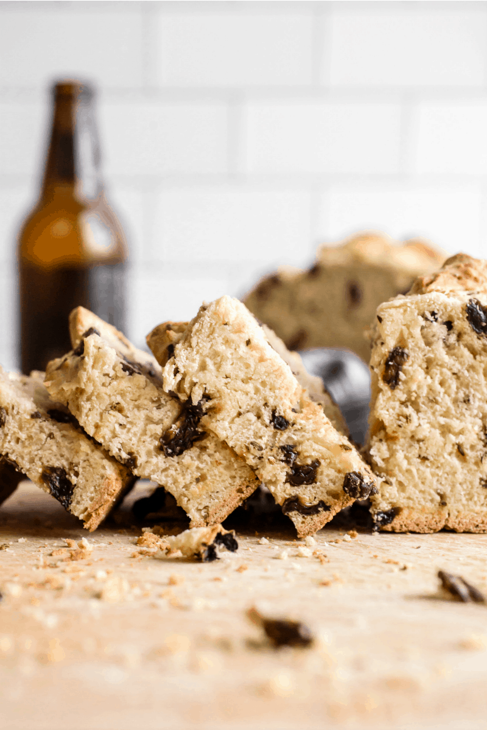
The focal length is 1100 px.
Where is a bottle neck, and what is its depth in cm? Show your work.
Pixel: (73, 146)
Edge pixels: (72, 83), (77, 198)
Size in the image = sqrt((77 - 72)**2 + (198 - 83)**2) = 115 px
Actual size ~ 6.6 cm
Depth = focal length * actual size / size in the image = 1100 * 6.6 / 115 = 63.1 cm
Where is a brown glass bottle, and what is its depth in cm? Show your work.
Pixel: (69, 237)
Edge pixels: (42, 368), (81, 84)
Size in the image = sqrt((81 - 42)**2 + (368 - 84)**2) = 287 px
Actual size ~ 16.8 cm
Depth = focal length * actual size / size in the image = 1100 * 16.8 / 287 = 64.4 cm
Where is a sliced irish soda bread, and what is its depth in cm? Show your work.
Pixel: (265, 415)
Edge pixels: (190, 322), (341, 507)
Size in the image = sqrt((341 - 190)**2 + (507 - 322)**2) = 239 px
Actual size ~ 8.6 cm
Depth = focal length * actual size / size in the image = 1100 * 8.6 / 239 = 39.6 cm
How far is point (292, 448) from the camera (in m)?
0.398
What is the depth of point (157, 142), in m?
0.848
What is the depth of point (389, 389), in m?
0.408
